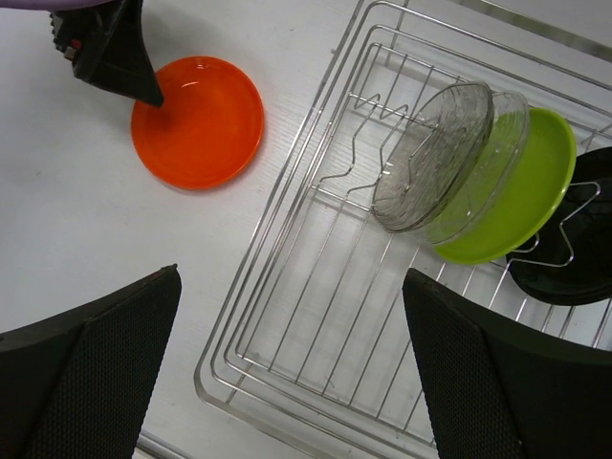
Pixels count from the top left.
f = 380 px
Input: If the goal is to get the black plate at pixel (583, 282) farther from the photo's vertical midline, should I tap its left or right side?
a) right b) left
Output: b)
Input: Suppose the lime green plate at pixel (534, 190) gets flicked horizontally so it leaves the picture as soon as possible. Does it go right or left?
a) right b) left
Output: a)
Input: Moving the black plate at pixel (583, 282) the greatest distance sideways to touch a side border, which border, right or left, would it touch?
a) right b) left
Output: b)
